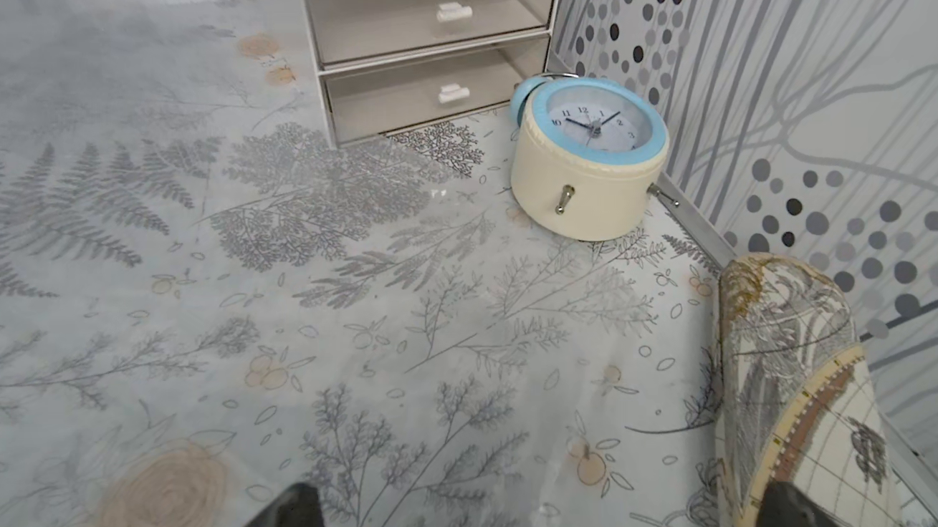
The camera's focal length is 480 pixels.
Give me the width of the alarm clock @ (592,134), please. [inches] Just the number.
3.2

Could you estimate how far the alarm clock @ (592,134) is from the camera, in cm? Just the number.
26.7

